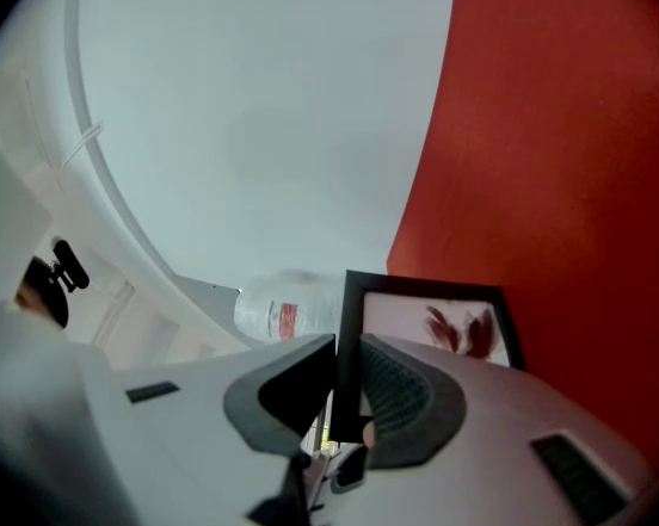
- closer: the spot at pixel x=250, y=204 or the spot at pixel x=382, y=97: The spot at pixel x=382, y=97.
- the spot at pixel x=439, y=202 depth estimate: 275 millimeters.
- distant one of the spot at pixel x=211, y=172, the spot at pixel x=468, y=195: The spot at pixel x=211, y=172.
- camera-to-spot at pixel x=383, y=82 distance: 247 millimeters.
